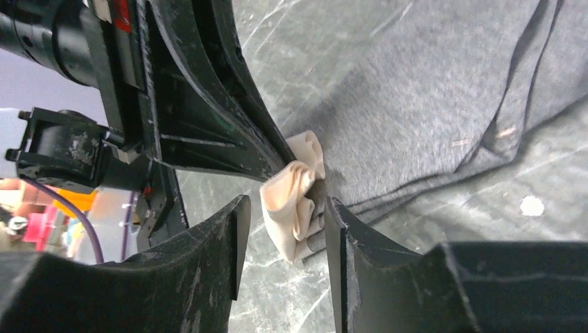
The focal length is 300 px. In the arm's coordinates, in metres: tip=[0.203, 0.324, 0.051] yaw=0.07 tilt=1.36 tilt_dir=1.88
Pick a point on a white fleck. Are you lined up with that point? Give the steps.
White fleck: at (532, 205)
Spot straight below the gripper: (344, 215)
Error right in the image ≈ 0.089 m
Error up in the image ≈ -0.010 m, after correcting for the viewing angle (in raw pixels, the point is above the landing spot)
Image right, in the arm's axes = (cos(yaw), sin(yaw)) = (cos(0.07), sin(0.07)) = (0.998, 0.070)
Image up, in the arm's axes = (-sin(yaw), cos(yaw)) = (-0.070, 0.998)
Move = error right × image right + error up × image up = 0.089 × (0.998, 0.070) + (-0.010) × (-0.070, 0.998) = (0.090, -0.004) m
New position = tip + move = (0.203, 0.324) + (0.090, -0.004) = (0.293, 0.320) m
Distance to move = √(0.090² + (-0.004)²) = 0.090 m
Lined up (within 0.02 m)? 0.090 ≥ 0.02, so no
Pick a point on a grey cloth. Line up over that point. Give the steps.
Grey cloth: at (472, 71)
Spot straight below the gripper: (344, 215)
Error right in the image ≈ 0.084 m
Error up in the image ≈ 0.050 m
Image right, in the arm's axes = (cos(yaw), sin(yaw)) = (cos(0.07), sin(0.07)) = (0.998, 0.070)
Image up, in the arm's axes = (-sin(yaw), cos(yaw)) = (-0.070, 0.998)
Move = error right × image right + error up × image up = 0.084 × (0.998, 0.070) + 0.050 × (-0.070, 0.998) = (0.080, 0.056) m
New position = tip + move = (0.203, 0.324) + (0.080, 0.056) = (0.283, 0.380) m
Distance to move = √(0.080² + 0.056²) = 0.098 m
Lined up before moving (within 0.02 m)? 0.098 ≥ 0.02, so no
